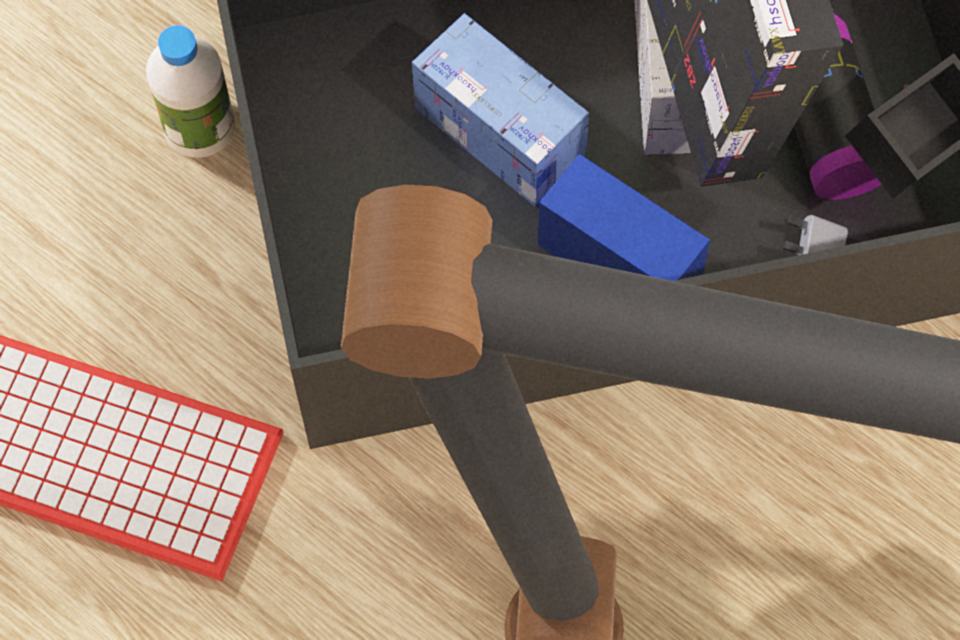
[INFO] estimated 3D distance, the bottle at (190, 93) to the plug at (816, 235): 0.52 m
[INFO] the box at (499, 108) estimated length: 0.15 m
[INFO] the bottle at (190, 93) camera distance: 1.74 m
